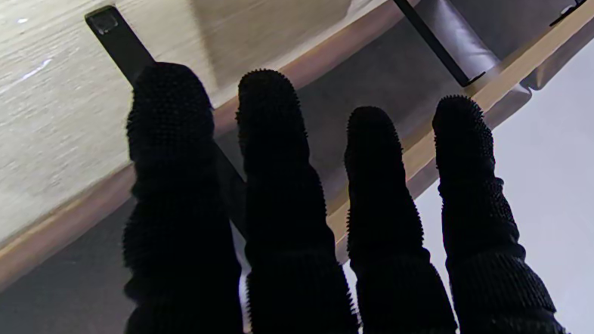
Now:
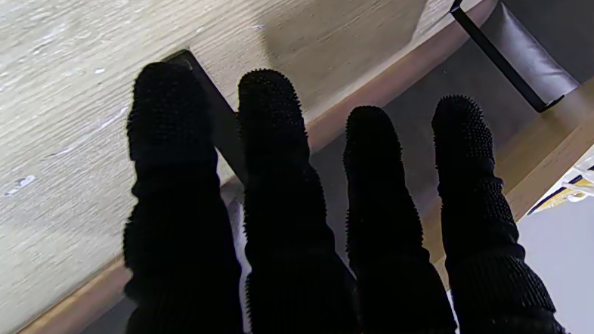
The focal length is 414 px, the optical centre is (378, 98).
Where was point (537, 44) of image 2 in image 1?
[465, 25]
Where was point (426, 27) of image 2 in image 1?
[361, 3]
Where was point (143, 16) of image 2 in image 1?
out of view
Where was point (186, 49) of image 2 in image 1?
[111, 5]
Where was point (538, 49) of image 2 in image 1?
[466, 30]
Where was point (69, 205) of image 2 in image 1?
out of view
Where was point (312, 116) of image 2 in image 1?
hidden
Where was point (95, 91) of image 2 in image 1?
[18, 41]
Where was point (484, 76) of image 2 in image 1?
[415, 53]
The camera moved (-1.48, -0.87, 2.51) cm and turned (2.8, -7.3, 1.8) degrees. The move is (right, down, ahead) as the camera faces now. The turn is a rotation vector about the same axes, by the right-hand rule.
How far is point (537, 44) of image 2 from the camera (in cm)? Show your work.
Same point in image 1: (465, 25)
Lens distortion: small
Without the rotation = (465, 25) rotated by (-2.8, 7.3, -1.8) degrees = (519, 40)
Disparity in x = 519 - 537 = -18 px
Pixels from centre = 519 - 378 = 141 px
Depth = (focal length * move right - pixels from centre * move ahead) / disparity = (414 * (-1.48) - 141 * 2.51) / (-18) = (-612.72 - 353.91) / (-18) = -966.63 / (-18) = 53.7 cm
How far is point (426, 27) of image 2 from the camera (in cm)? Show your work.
Same point in image 1: (361, 3)
Lens distortion: small
Without the rotation = (361, 3) rotated by (-2.8, 7.3, -1.8) degrees = (411, 24)
Disparity in x = 411 - 426 = -15 px
Pixels from centre = 411 - 378 = 33 px
Depth = (focal length * move right - pixels from centre * move ahead) / disparity = (414 * (-1.48) - 33 * 2.51) / (-15) = (-612.72 - 82.83) / (-15) = -695.55 / (-15) = 46.4 cm
